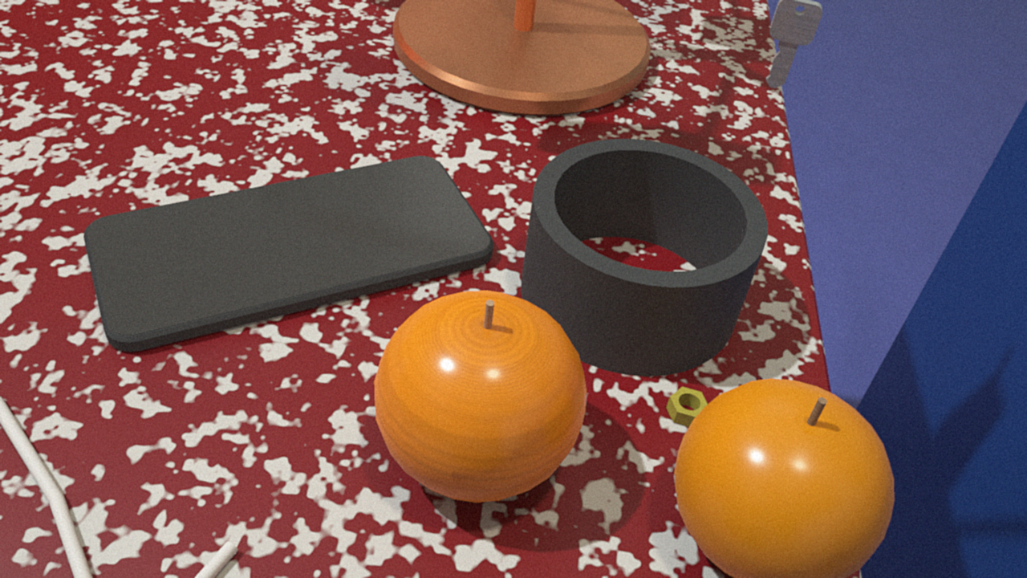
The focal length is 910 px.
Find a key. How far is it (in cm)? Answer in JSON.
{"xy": [791, 34], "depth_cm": 38.4}
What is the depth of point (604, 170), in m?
0.39
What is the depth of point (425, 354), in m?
0.27
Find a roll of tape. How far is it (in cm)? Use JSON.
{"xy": [655, 211], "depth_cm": 40.4}
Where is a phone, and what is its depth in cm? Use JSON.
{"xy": [278, 250], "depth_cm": 37.7}
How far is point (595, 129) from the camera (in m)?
0.48
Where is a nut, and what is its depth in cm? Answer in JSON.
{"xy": [687, 400], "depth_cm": 34.5}
